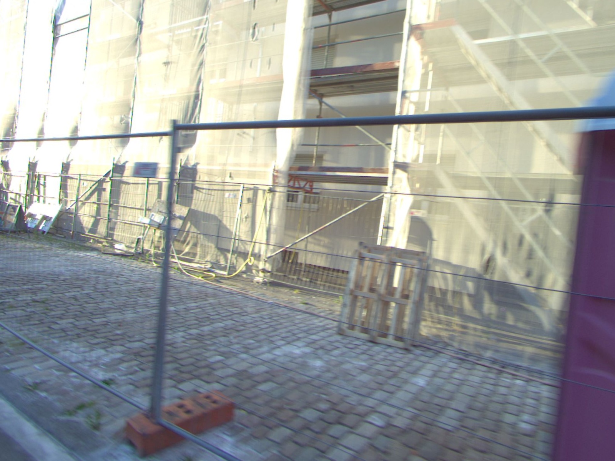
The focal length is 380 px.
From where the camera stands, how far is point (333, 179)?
26.6 ft

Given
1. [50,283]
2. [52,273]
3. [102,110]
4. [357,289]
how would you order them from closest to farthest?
[357,289] → [50,283] → [52,273] → [102,110]

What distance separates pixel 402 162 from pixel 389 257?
144 cm

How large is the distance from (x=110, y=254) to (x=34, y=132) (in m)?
12.7

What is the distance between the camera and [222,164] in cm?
1161

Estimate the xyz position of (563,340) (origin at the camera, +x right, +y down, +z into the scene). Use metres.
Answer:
(3.12, 1.28, 4.39)

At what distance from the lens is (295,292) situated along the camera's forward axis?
7532 mm

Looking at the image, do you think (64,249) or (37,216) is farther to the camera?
(37,216)

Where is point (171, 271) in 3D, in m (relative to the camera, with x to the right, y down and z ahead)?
(-3.07, 0.91, 8.81)

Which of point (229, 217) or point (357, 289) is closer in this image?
point (357, 289)

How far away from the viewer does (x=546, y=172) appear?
22.2 feet

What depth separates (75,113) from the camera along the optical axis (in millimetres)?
14238

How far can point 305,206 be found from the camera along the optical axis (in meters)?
10.3

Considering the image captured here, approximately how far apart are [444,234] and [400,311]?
3.10 meters

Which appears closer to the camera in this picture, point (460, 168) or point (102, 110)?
point (460, 168)

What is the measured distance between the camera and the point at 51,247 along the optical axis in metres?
10.9

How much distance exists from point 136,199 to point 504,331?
41.3 feet

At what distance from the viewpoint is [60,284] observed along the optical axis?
6.75 metres

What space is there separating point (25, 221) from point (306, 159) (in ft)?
28.2

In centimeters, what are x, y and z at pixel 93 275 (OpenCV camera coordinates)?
(-420, 86, 774)

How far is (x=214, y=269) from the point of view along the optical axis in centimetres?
937

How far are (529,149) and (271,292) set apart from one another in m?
6.47

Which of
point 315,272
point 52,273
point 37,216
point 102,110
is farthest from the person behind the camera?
point 37,216
